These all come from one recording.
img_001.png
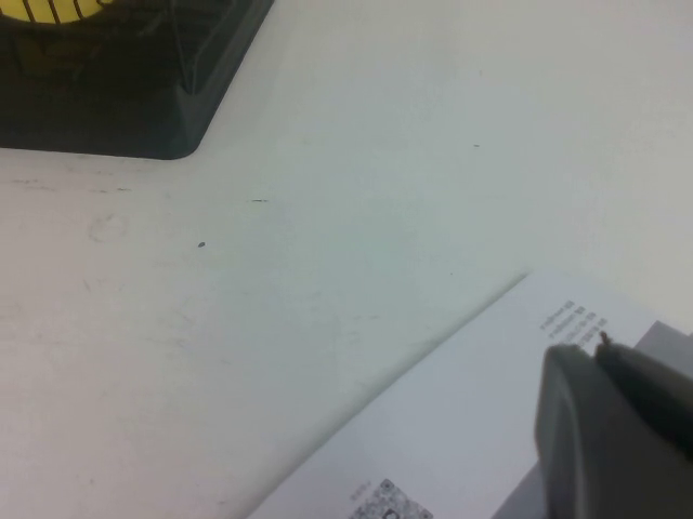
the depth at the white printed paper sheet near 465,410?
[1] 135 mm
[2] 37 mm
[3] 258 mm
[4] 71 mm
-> 3
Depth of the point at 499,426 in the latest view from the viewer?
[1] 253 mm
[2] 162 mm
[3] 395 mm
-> 1
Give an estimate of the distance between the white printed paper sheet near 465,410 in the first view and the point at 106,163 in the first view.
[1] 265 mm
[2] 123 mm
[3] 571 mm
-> 1
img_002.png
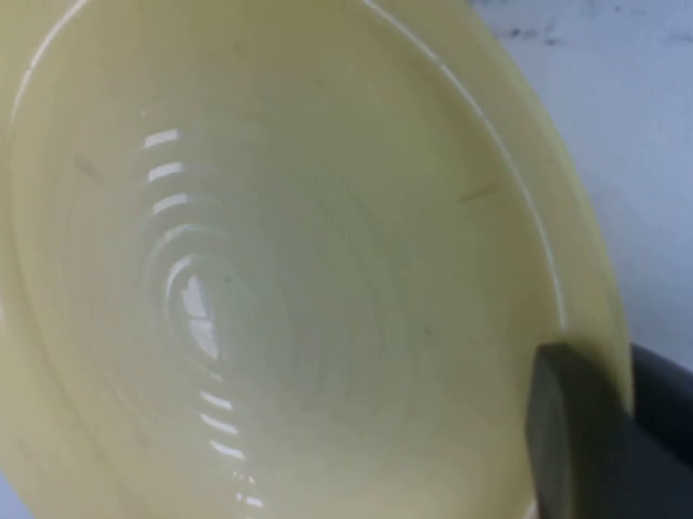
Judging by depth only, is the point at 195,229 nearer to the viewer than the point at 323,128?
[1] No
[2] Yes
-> 1
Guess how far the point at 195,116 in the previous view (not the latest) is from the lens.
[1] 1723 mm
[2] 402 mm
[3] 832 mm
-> 2
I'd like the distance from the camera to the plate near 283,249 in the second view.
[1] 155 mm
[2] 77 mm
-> 1
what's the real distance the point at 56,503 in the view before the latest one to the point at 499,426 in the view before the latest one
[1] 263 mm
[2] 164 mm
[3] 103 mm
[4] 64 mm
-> 2
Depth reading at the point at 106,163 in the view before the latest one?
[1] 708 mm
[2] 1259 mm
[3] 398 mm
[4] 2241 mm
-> 3
